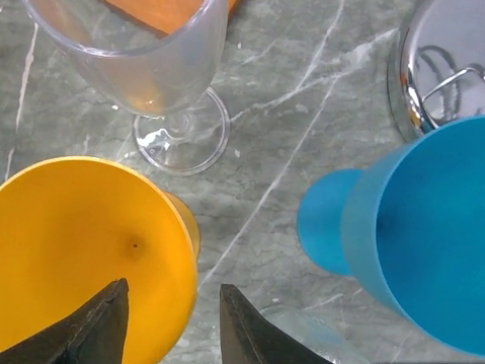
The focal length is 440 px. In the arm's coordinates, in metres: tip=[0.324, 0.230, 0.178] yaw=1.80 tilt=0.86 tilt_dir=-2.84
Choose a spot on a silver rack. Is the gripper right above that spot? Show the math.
Silver rack: at (460, 46)
Going straight down, the gripper lands at: (201, 258)
Gap right in the picture: about 0.170 m
Gap up in the picture: about 0.141 m
Picture right, in the arm's axes = (cos(yaw), sin(yaw)) = (cos(1.80), sin(1.80)) = (-0.227, 0.974)
Picture up, in the arm's axes = (-sin(yaw), cos(yaw)) = (-0.974, -0.227)
Move = gap right * picture right + gap up * picture up = 0.170 * (-0.227, 0.974) + 0.141 * (-0.974, -0.227) = (-0.176, 0.134) m
Goal = tip + move = (0.324, 0.230) + (-0.176, 0.134) = (0.148, 0.364) m
Length of the move = sqrt((-0.176)^2 + 0.134^2) = 0.221 m
Lined up (within 0.02 m)? 0.221 >= 0.02, so no
